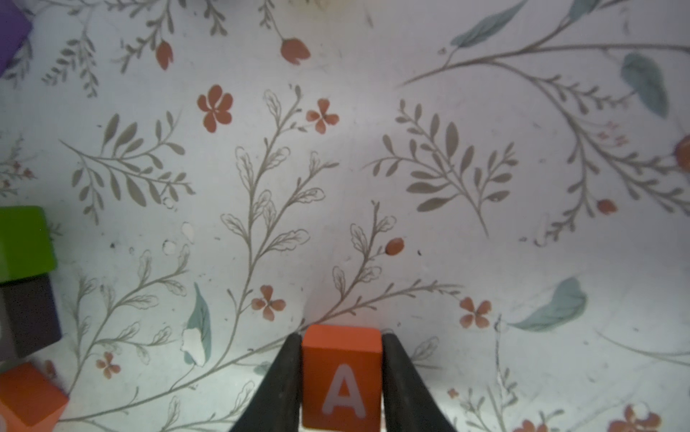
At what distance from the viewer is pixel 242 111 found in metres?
0.101

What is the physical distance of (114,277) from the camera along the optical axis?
0.372 ft

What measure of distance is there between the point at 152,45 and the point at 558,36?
0.524 feet

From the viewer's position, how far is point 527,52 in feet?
0.284

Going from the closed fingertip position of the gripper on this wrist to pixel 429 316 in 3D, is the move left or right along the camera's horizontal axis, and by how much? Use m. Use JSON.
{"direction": "right", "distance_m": 0.034}

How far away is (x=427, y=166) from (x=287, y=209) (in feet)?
0.191

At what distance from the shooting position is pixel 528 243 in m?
0.090

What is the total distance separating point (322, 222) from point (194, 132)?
6.7cm

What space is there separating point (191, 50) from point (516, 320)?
0.545 feet

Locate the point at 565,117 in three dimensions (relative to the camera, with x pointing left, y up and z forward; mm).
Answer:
(-80, 32, 86)

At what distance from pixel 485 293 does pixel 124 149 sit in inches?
6.46

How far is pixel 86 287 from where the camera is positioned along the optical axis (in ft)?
0.380

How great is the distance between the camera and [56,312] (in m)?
0.118

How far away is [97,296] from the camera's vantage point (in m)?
0.115

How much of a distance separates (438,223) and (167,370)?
0.137 metres

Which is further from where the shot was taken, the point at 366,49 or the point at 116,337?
the point at 116,337

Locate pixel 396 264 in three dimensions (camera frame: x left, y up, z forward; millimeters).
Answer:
(-22, -19, 97)

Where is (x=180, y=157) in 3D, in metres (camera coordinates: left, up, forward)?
(0.070, 0.022, 0.106)

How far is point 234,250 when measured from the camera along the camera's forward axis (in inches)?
4.14

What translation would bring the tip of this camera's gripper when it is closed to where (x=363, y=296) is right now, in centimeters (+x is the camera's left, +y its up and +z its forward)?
(-0.9, 1.9, 0.4)

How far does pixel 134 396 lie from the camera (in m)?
0.116

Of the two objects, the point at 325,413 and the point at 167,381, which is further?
the point at 167,381

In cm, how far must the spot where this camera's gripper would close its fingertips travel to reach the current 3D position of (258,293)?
4.2

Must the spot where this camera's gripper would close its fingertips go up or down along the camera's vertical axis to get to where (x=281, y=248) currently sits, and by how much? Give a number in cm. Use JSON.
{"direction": "up", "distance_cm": 3.7}
